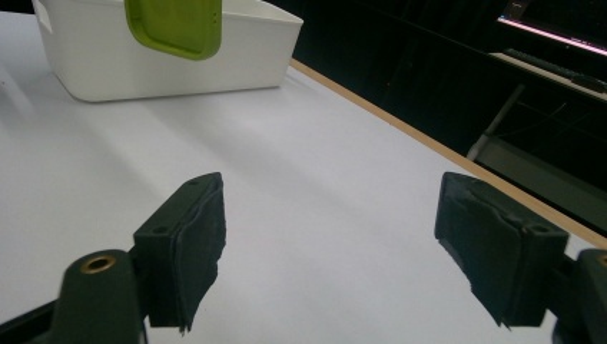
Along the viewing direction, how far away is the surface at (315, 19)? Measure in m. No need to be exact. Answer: 1.62 m
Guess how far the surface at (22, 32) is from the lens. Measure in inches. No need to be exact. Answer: 14 in
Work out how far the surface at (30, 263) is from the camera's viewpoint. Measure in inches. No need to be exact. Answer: 6 in
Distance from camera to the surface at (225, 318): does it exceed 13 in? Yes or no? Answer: no
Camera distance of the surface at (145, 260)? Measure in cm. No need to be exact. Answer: 6 cm
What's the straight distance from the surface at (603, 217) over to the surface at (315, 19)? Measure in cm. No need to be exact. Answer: 163 cm
